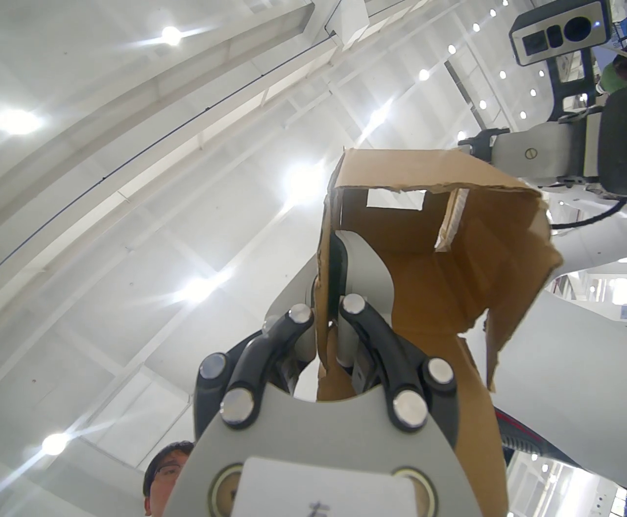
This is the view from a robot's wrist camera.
please estimate depth for pixel [238, 141]
Answer:
Around 13 feet.
In this image, which is closer: pixel [131, 272] or pixel [114, 28]?
Answer:
Should be pixel [114, 28].
Work out whether pixel [391, 125] or pixel [108, 91] is the more distant one.
Answer:
Pixel [391, 125], I'd say.
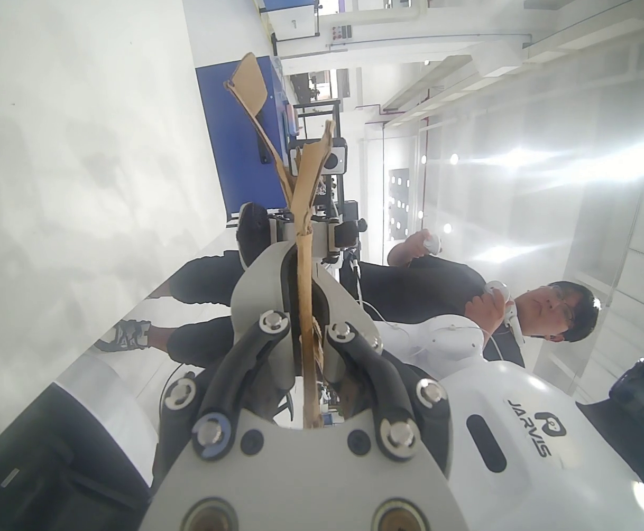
please estimate depth for pixel [483, 204]
Answer:
Around 18 feet.
In this image, which is closer: pixel [303, 259] or pixel [509, 216]?
Answer:
Should be pixel [303, 259].
Work out whether pixel [472, 28] or pixel [196, 182] is the more distant one.
Answer:
Pixel [472, 28], I'd say.
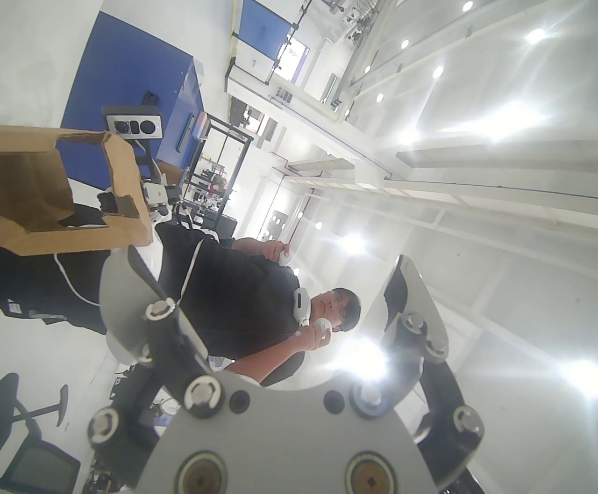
please estimate depth for pixel [421, 145]
Answer:
Around 15 feet.
In this image, which is closer: pixel [496, 71] or pixel [260, 120]?
Answer:
Should be pixel [496, 71].
Work out whether pixel [269, 167] or pixel [198, 31] is the more distant one.
Answer:
Pixel [269, 167], I'd say.
